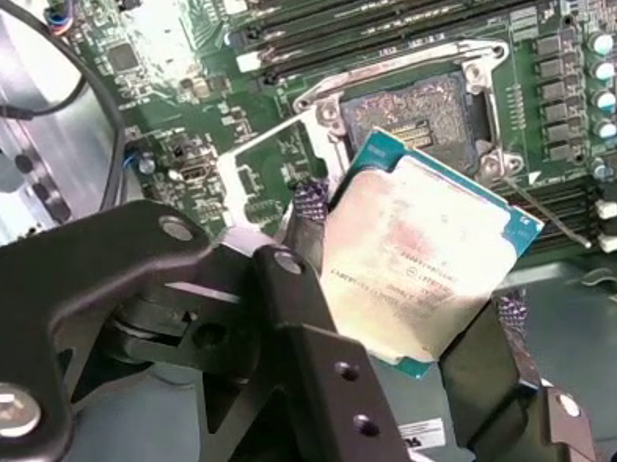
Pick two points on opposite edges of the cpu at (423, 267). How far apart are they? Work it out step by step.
Real size ≈ 4.2 cm
Edge pixels: (330, 212), (484, 303)
Size in the image = √((484 - 330)² + (303 - 212)²) = 179 px
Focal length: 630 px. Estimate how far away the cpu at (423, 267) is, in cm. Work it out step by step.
Depth = focal length · real size / size in the image = 630 · 4.2 / 179 = 14.8 cm
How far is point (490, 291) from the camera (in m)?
0.146
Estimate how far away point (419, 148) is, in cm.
30.8
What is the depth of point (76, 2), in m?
0.276
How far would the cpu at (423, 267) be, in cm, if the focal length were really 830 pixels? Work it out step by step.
Depth = focal length · real size / size in the image = 830 · 4.2 / 179 = 19.5 cm
